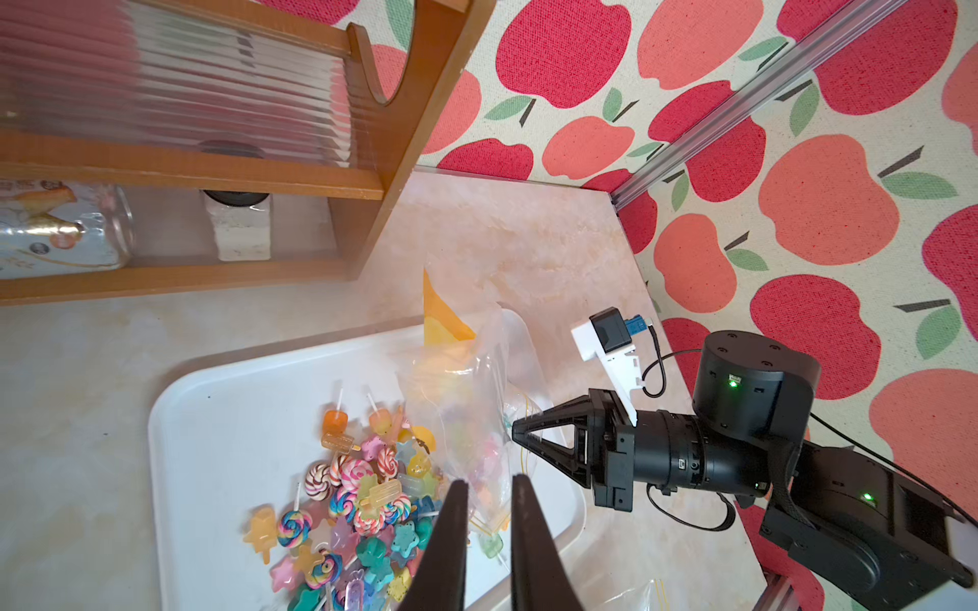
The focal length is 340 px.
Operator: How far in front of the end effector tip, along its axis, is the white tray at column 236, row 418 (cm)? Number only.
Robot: 14.9
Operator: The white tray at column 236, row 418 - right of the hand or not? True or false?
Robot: false
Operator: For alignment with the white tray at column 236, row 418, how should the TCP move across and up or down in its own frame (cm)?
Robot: left by 20.5, down by 12.3
